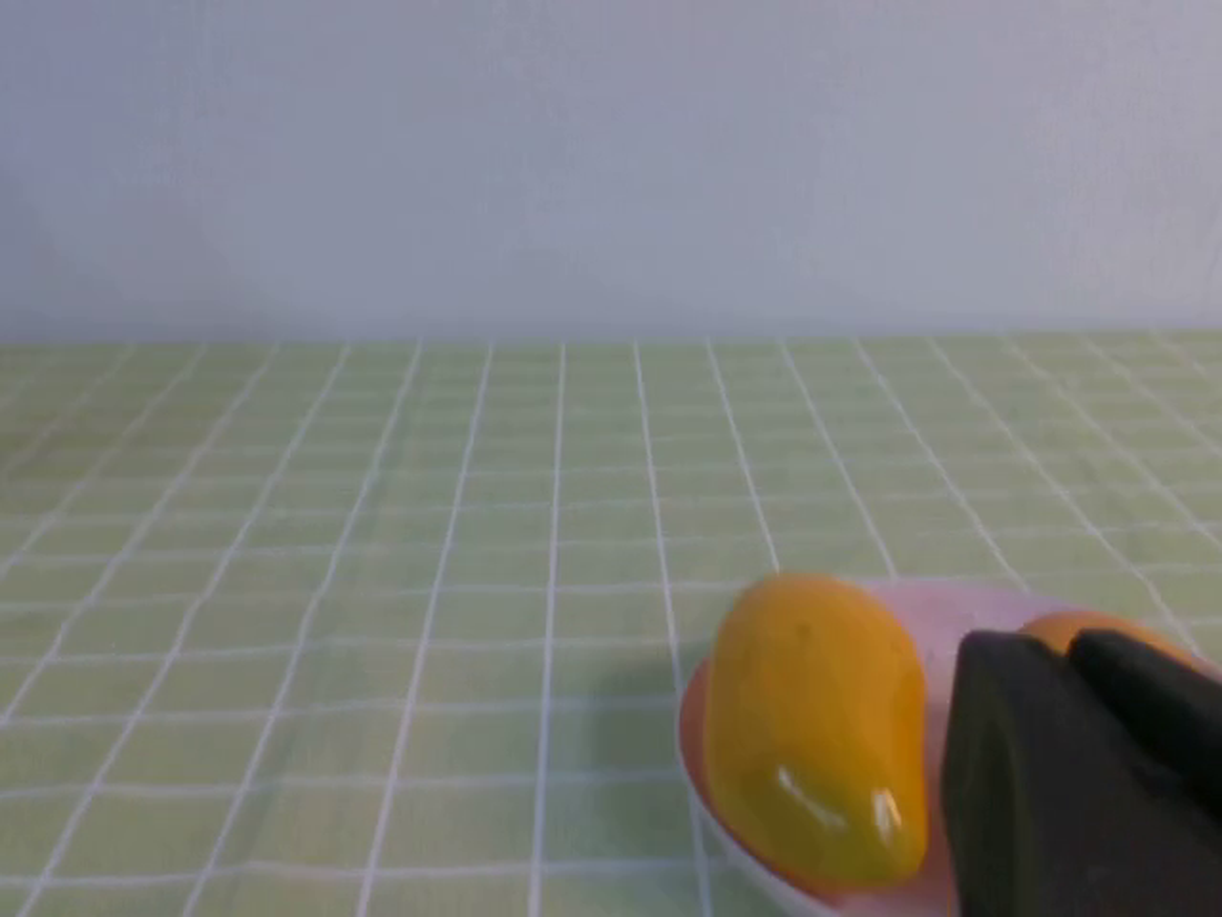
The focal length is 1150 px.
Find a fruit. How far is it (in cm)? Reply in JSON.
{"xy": [816, 677], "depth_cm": 32.4}
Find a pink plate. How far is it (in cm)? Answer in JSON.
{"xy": [940, 612], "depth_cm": 43.0}
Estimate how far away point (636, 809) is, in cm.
35.7
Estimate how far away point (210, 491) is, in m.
0.570
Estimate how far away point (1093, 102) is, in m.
0.691
